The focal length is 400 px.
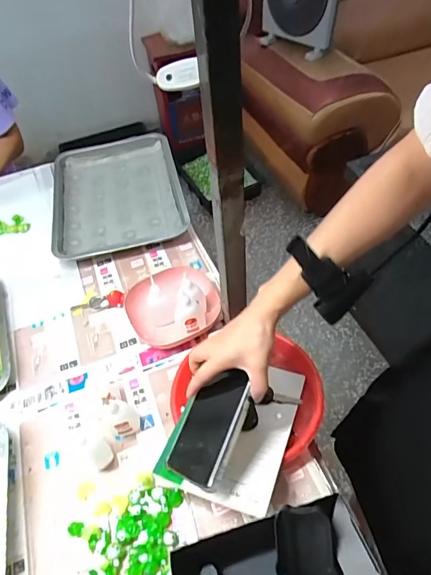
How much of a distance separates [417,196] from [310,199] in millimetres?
1692

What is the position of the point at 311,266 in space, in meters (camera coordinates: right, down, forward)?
(0.101, -0.022, 0.424)

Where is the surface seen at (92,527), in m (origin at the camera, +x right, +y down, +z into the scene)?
(-0.147, 0.285, 0.481)

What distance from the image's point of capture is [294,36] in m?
1.73

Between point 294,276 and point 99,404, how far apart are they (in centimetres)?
34.2

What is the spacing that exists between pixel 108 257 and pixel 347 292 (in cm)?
48.1

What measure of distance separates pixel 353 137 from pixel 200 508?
1546 mm

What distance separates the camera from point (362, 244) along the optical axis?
0.41 m

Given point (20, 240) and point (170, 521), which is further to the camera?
point (20, 240)

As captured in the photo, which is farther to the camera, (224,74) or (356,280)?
(356,280)

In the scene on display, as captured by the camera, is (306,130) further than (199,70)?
Yes

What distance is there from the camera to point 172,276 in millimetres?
689

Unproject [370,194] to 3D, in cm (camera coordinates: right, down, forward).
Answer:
(14.9, -9.0, 38.9)

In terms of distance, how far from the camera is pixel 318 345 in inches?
58.63

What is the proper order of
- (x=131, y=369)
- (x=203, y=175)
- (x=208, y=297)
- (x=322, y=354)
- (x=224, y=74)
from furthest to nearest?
(x=203, y=175), (x=322, y=354), (x=208, y=297), (x=131, y=369), (x=224, y=74)

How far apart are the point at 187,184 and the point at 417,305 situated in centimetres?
148.7

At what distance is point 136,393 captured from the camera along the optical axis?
0.59m

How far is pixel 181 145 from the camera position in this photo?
225.5 cm

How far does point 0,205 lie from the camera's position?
900 millimetres

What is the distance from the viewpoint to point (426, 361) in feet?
1.43

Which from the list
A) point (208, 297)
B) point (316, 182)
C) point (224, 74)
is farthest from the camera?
point (316, 182)

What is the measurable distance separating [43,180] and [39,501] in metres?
0.73

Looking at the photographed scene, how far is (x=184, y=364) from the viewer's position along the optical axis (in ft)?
1.91
